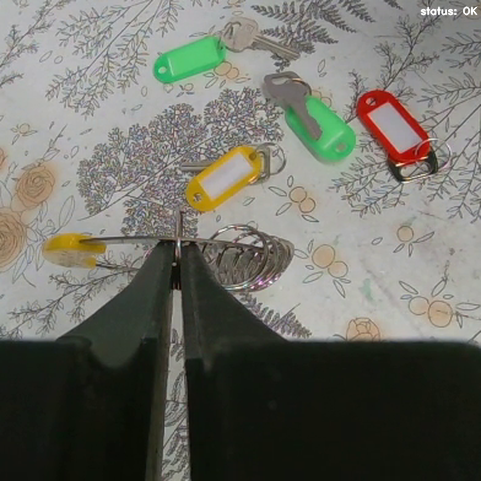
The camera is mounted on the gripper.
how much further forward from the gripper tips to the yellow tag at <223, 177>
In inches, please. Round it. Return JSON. {"answer_in": 4}
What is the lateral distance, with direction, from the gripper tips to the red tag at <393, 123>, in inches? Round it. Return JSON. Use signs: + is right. {"right_in": 5}
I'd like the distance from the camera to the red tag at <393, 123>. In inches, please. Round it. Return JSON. {"answer_in": 10}
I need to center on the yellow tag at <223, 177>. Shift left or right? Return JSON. {"answer": "right"}
